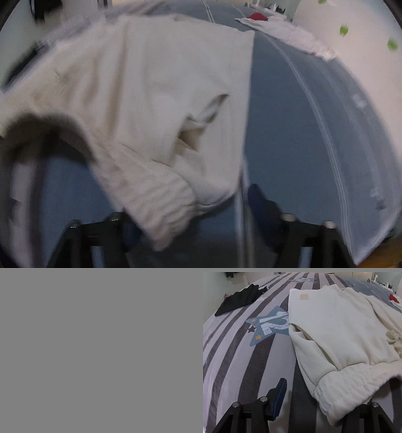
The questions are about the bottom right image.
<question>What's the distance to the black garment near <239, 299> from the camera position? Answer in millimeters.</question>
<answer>364 mm.</answer>
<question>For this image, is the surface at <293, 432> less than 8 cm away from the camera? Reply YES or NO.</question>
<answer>NO.</answer>
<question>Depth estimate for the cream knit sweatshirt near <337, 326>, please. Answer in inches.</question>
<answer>7.4 in.</answer>
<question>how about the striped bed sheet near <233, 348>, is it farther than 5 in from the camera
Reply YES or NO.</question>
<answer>YES.</answer>
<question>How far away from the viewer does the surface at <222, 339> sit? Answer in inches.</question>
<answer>9.3 in.</answer>
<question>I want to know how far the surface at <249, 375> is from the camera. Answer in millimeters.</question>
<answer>167 mm.</answer>
